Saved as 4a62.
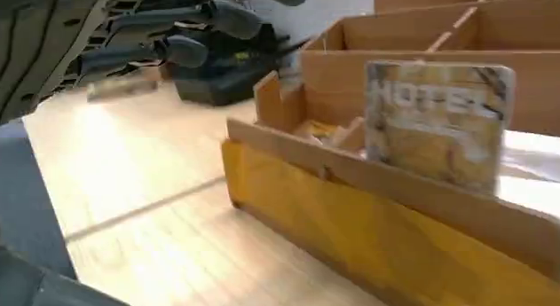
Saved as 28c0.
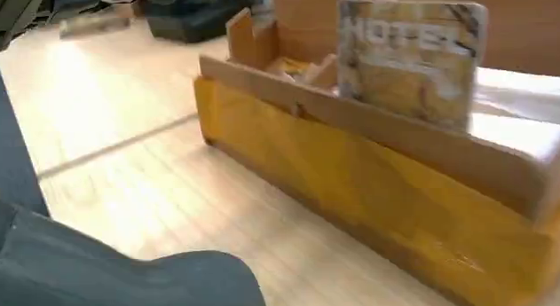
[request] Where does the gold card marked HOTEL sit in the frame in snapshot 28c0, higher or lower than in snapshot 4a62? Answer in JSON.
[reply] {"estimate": "higher"}
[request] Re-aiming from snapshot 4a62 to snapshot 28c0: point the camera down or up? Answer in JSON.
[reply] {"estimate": "down"}
